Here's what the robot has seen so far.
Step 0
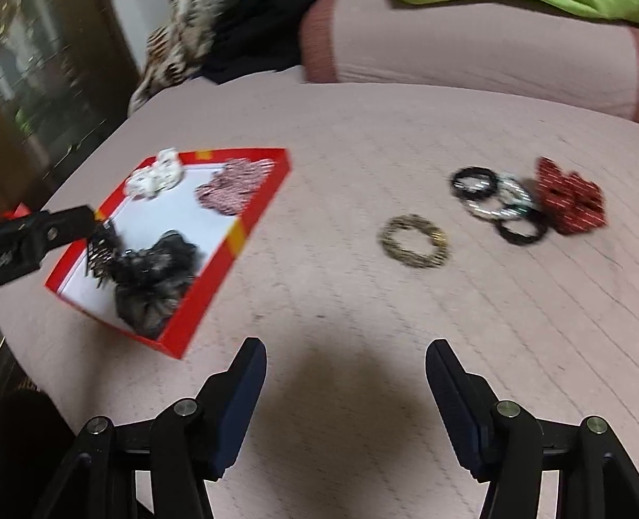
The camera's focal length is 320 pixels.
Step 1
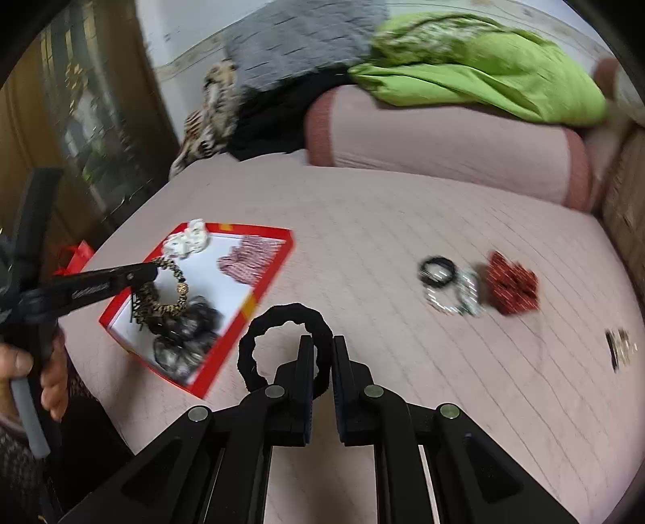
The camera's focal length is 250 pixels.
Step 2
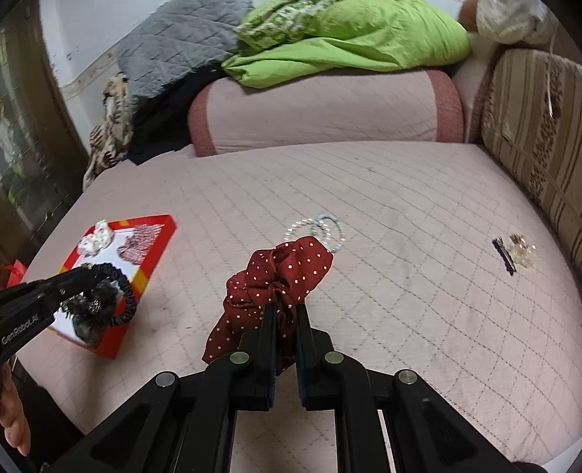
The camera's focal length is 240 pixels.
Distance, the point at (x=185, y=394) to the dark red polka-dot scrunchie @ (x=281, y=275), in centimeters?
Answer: 7.1 centimeters
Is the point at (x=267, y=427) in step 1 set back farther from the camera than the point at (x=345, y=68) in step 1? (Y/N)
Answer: N
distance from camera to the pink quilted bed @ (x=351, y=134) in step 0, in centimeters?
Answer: 41.6 centimeters
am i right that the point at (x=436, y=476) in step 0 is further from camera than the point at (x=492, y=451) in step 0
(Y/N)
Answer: Y
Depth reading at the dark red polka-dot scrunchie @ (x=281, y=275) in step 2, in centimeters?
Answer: 11.5 centimeters
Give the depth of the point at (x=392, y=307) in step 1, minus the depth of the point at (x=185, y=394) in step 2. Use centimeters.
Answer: 22.5 centimeters
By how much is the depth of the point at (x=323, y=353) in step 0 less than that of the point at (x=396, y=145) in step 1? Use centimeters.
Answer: 27.9 centimeters
